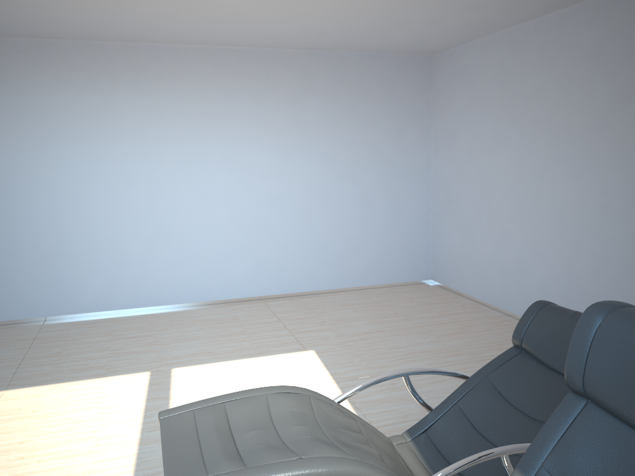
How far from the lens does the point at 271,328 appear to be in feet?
18.1

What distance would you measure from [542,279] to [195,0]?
3.98 meters

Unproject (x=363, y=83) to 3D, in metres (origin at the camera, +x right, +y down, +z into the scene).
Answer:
(0.55, -1.87, 6.69)

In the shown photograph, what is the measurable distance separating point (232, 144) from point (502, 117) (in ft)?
9.70

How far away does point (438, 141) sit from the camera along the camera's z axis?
6.95 metres

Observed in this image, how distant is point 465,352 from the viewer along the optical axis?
15.6 feet

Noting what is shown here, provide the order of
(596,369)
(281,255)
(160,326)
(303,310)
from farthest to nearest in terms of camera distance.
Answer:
(281,255) → (303,310) → (160,326) → (596,369)

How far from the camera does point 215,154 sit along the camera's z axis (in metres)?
6.26

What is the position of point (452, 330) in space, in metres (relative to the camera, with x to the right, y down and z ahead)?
(1.32, 0.90, 5.36)

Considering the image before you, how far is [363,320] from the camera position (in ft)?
18.8

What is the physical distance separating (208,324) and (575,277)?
3562mm

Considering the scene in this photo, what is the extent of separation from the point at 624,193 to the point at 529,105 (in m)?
1.39

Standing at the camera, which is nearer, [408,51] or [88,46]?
[88,46]

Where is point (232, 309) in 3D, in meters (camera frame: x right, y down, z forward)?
(-0.96, 0.81, 6.24)

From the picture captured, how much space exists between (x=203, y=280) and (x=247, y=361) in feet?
6.49

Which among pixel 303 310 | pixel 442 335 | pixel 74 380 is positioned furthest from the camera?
pixel 303 310

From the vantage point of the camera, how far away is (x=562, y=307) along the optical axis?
2.69 m

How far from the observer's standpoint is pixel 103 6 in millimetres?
4454

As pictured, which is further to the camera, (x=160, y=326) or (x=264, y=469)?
(x=160, y=326)

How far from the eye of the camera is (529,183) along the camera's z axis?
5366 millimetres

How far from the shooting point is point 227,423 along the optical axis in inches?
84.6

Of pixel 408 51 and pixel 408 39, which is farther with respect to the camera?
pixel 408 51

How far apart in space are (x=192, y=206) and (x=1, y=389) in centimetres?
275
